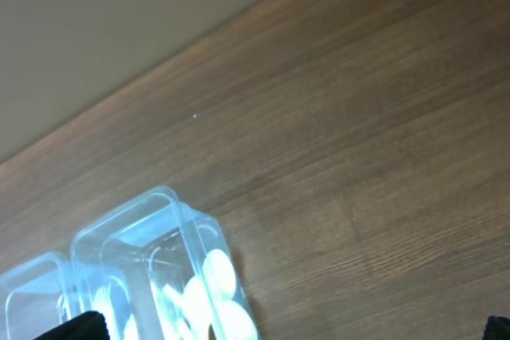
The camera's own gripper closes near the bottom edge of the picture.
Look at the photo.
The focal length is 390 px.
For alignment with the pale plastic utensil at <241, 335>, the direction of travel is left.
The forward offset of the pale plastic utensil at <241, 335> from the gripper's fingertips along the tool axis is 23.7 centimetres.
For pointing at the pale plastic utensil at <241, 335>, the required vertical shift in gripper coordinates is down.
